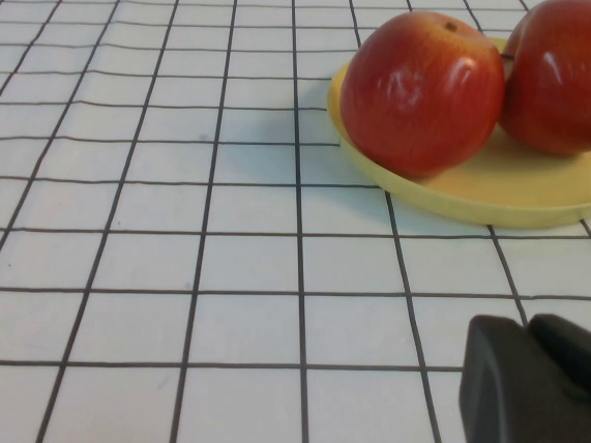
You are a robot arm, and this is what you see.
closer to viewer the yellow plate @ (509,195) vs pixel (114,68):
The yellow plate @ (509,195)
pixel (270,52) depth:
46.1 cm
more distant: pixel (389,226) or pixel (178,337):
Pixel (389,226)
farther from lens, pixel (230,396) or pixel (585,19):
Pixel (585,19)
